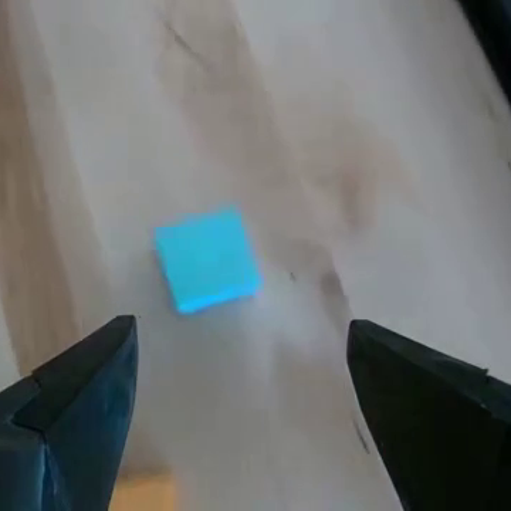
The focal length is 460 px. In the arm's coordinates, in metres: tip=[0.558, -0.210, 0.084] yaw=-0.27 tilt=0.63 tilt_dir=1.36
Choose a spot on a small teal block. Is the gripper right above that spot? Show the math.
Small teal block: pixel (206, 261)
Spot straight below the gripper: (238, 356)
Offset right in the image ≈ -0.012 m
Offset up in the image ≈ 0.031 m
Image right, in the arm's axes = (cos(yaw), sin(yaw)) = (cos(-0.27), sin(-0.27)) = (0.964, -0.267)
Image up, in the arm's axes = (-sin(yaw), cos(yaw)) = (0.267, 0.964)
Move = offset right × image right + offset up × image up = -0.012 × (0.964, -0.267) + 0.031 × (0.267, 0.964) = (-0.003, 0.033) m
New position = tip + move = (0.558, -0.210) + (-0.003, 0.033) = (0.555, -0.177) m
Distance to move = √((-0.003)² + 0.033²) = 0.033 m
Lined up (within 0.02 m)? 0.033 ≥ 0.02, so no
